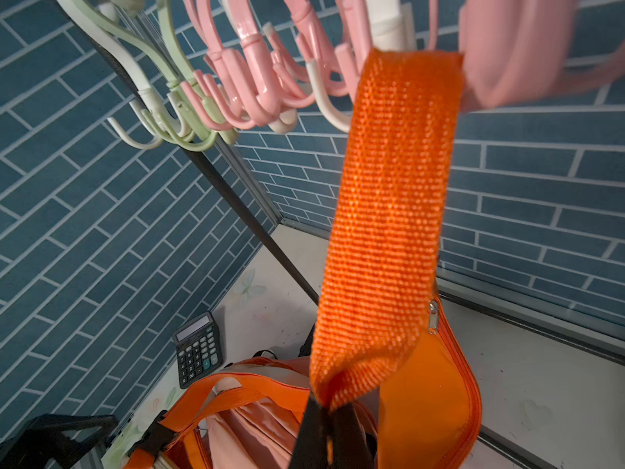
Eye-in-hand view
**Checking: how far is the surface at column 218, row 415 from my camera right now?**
40.7 centimeters

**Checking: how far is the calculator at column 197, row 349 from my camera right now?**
66.7 centimeters

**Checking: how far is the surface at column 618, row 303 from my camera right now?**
37.1 centimeters

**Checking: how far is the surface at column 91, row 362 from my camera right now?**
62.4 centimeters

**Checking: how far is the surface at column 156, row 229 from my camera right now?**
66.3 centimeters

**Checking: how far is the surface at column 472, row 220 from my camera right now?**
42.4 centimeters

